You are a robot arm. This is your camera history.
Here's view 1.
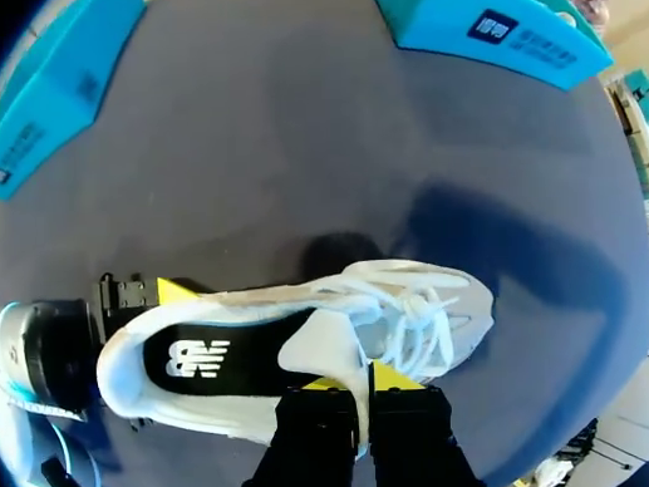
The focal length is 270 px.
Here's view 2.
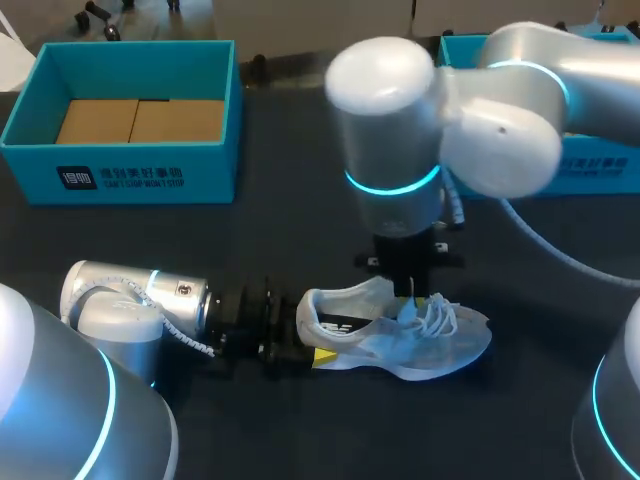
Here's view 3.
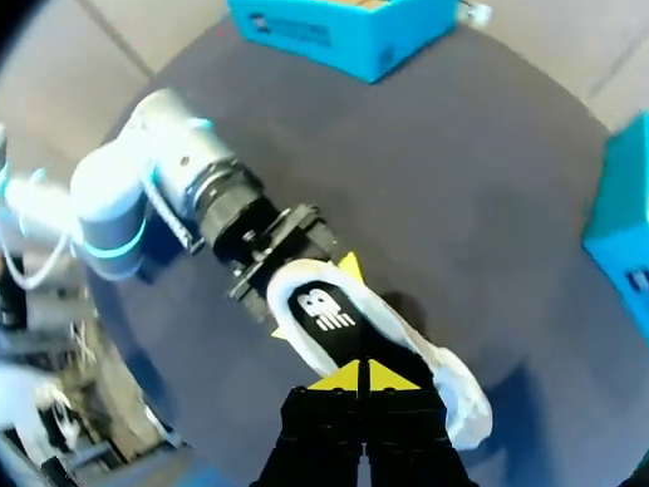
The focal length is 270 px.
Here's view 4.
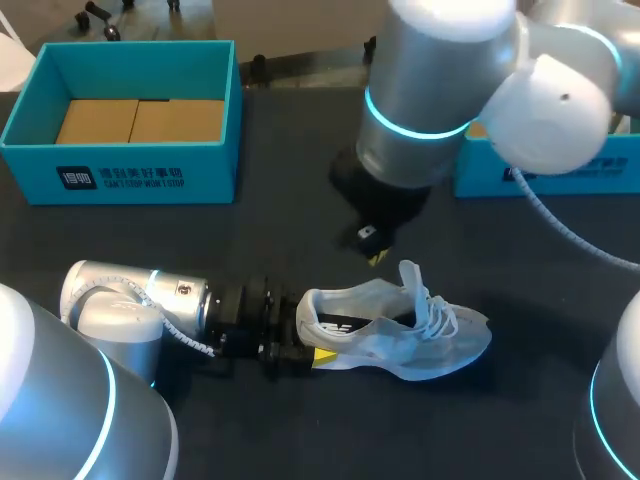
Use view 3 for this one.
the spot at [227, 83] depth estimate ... 42.7 cm
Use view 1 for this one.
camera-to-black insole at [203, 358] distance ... 17.3 cm
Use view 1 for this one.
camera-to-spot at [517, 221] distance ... 23.6 cm
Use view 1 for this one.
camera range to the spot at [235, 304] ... 17.6 cm
